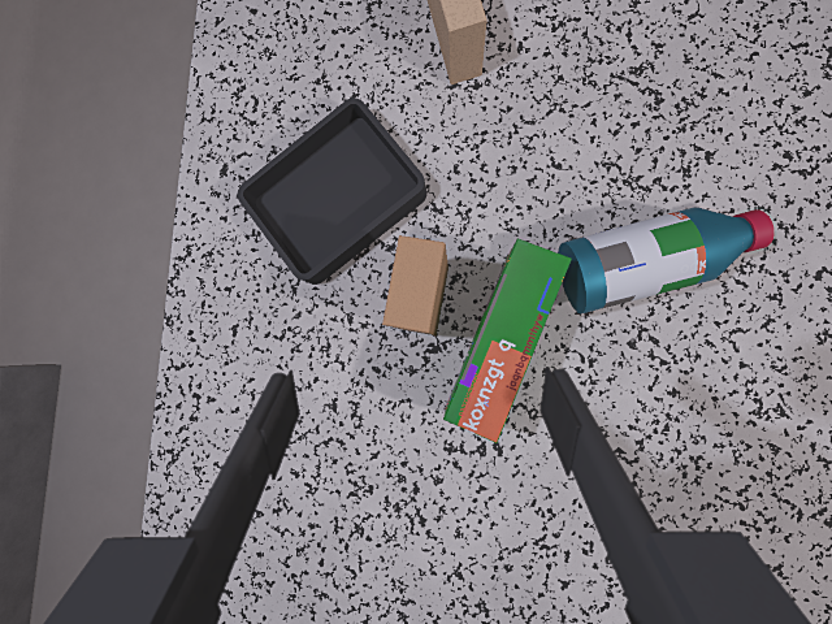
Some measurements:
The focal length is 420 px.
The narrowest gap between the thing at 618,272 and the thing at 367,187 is 0.120 m.
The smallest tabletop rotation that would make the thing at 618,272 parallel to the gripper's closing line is 14 degrees.
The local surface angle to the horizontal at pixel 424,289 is 0 degrees.
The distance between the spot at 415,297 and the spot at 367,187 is 0.152 m.
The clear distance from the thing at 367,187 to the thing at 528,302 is 0.089 m.
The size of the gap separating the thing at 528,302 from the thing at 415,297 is 0.030 m.
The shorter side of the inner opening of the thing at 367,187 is 0.094 m.
